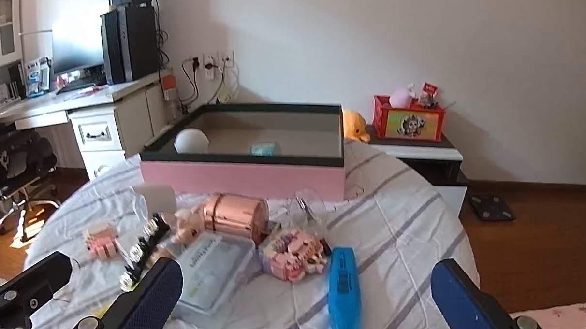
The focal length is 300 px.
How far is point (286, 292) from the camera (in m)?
0.246
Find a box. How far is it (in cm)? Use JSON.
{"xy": [305, 133], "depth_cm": 56.8}
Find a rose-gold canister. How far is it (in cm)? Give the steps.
Location: (238, 216)
Opposite edges: (202, 211), (268, 223)
Span in the image = sqrt((268 - 202)**2 + (223 - 211)**2) = 67 px
Real span ~ 6.6 cm
Depth = focal length * real span / span in the image = 300 * 6.6 / 67 = 29.6 cm
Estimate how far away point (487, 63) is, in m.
1.341
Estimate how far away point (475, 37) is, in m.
1.287
